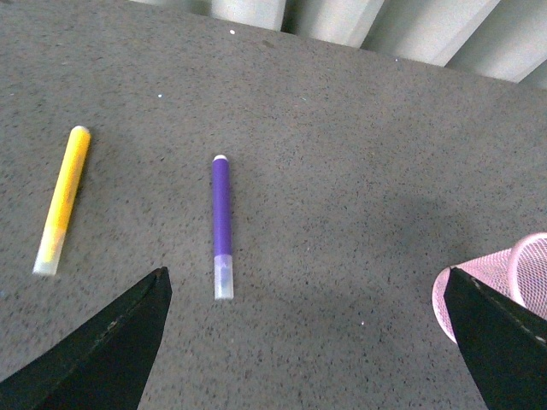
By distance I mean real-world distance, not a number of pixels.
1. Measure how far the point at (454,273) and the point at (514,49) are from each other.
About 51.1 cm.
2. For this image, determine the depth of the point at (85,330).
About 7.1 cm.
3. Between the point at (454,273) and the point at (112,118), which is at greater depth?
The point at (112,118).
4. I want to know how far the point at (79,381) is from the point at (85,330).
About 1.3 cm.
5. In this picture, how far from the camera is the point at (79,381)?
About 6.1 cm.
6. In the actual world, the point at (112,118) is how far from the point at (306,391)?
About 30.4 cm.
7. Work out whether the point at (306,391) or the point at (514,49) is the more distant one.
The point at (514,49).
